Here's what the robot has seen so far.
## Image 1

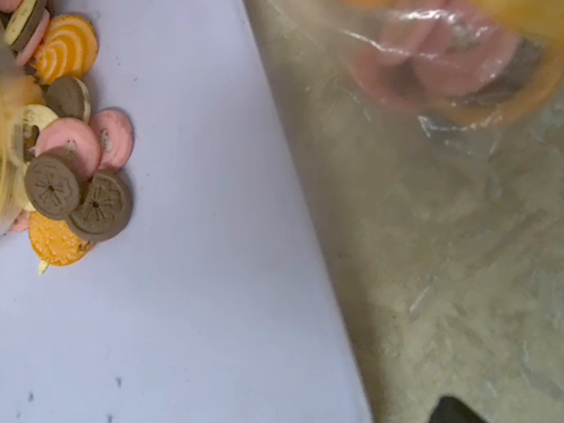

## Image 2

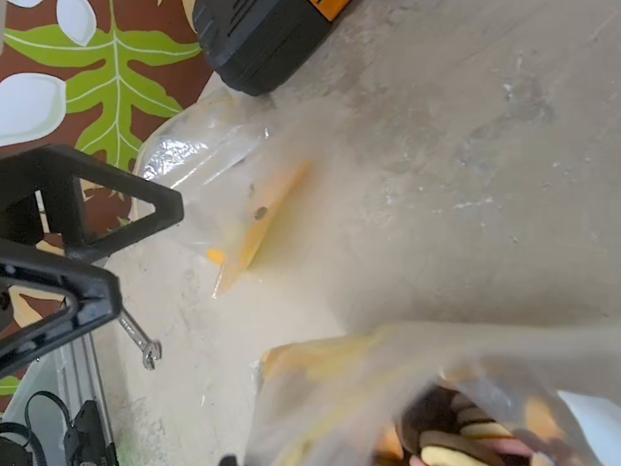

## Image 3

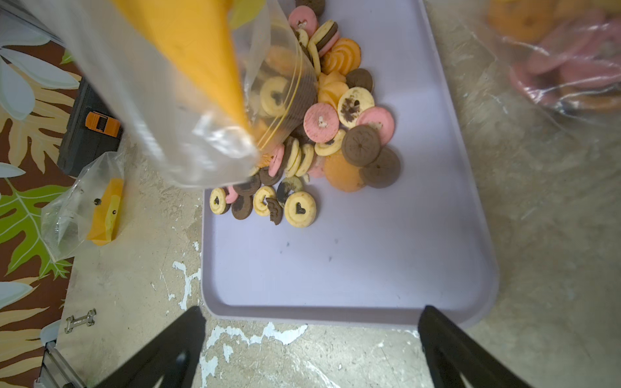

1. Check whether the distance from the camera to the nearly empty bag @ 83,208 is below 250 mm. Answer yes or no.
No
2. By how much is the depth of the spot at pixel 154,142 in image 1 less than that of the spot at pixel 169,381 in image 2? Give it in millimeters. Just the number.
196
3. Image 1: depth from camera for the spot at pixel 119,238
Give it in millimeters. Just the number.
214
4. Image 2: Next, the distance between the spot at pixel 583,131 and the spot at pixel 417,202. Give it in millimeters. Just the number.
90
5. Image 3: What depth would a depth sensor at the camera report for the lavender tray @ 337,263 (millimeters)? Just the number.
182
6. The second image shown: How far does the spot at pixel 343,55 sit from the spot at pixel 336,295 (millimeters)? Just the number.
194
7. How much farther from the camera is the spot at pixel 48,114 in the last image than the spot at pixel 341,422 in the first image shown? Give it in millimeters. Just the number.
386
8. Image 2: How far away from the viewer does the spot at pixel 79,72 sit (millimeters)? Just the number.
484
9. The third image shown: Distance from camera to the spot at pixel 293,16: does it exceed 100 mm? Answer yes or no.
Yes
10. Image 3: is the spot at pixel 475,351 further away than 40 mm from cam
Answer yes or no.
Yes
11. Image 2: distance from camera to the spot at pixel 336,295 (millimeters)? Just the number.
316
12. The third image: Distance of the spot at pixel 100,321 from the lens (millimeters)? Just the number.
412
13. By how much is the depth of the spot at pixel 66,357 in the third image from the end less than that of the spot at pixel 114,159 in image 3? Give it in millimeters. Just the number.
219
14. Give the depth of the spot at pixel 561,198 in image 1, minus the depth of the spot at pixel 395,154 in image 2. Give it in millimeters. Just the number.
-148
